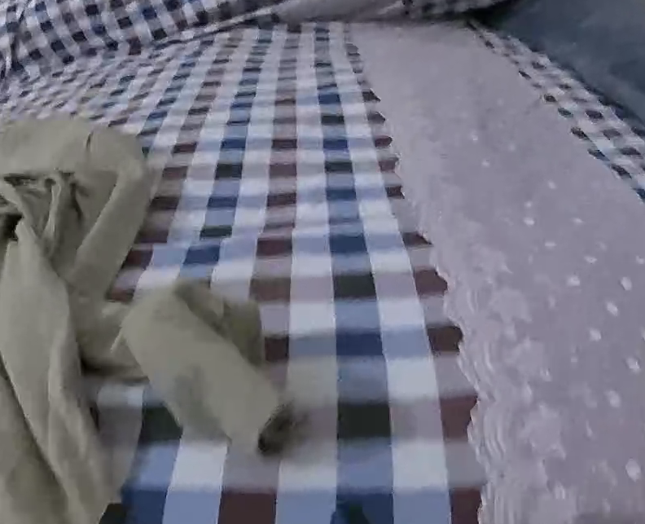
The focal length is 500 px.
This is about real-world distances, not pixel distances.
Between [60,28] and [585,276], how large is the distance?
961 millimetres

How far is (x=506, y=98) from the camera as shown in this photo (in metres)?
0.598

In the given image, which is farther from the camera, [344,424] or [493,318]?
[493,318]

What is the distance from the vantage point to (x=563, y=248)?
33.1 centimetres

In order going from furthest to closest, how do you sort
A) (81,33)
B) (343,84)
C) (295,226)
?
(81,33) > (343,84) > (295,226)

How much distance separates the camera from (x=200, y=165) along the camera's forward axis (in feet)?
1.523

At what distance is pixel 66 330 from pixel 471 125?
446 millimetres

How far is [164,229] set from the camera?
393mm

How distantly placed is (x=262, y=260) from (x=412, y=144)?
0.757 feet

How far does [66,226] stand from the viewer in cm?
35.8

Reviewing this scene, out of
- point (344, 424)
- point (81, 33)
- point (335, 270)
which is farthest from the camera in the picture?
point (81, 33)

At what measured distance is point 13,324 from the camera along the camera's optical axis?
0.849 feet

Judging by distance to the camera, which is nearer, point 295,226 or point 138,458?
point 138,458

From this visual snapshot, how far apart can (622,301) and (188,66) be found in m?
0.664

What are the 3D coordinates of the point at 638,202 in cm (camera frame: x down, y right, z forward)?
(-7.5, 30.0, 40.5)

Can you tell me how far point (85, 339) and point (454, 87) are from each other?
53.9 centimetres

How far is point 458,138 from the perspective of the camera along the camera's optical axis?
494 mm

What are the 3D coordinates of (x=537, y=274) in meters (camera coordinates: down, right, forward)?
(0.001, 0.142, 0.308)

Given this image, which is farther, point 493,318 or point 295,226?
point 295,226

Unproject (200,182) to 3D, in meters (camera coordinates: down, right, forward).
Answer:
(-0.074, -0.107, 0.442)

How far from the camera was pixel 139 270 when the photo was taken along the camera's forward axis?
331mm

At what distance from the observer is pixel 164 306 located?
0.219 m

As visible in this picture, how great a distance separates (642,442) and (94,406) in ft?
0.984
